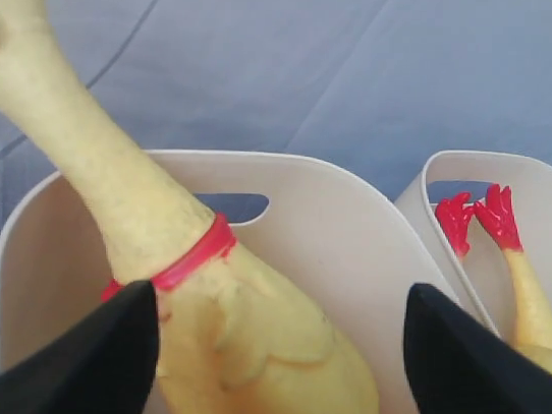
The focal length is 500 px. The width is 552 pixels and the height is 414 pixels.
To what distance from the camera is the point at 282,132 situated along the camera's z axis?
18.76 inches

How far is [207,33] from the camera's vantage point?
1.184 ft

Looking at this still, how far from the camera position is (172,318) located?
175 mm

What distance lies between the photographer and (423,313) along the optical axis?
0.106 m

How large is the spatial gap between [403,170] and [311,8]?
266 mm

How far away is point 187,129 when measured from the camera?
0.441 metres

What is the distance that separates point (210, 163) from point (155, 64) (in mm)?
187

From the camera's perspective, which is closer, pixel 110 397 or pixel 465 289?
pixel 110 397

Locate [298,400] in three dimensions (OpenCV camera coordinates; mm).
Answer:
(8, 68, 181)

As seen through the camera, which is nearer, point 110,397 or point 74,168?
point 110,397

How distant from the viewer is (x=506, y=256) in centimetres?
33.5

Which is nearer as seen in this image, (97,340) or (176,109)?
(97,340)

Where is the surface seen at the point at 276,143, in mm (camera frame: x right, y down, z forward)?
(1, -62, 488)

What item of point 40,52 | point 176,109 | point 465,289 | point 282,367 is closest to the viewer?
point 40,52

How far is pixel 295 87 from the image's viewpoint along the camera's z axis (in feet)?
1.412

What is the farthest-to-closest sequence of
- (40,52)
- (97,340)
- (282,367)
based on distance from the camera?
1. (282,367)
2. (40,52)
3. (97,340)

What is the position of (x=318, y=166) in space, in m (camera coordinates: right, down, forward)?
(0.021, -0.021, 0.252)

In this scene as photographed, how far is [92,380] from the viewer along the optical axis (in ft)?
0.274

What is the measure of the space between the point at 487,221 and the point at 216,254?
8.76 inches

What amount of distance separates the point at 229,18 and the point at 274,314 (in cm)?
24.8

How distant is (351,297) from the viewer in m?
0.276

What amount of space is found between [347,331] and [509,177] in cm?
18.0

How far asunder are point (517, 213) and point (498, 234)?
0.070 meters
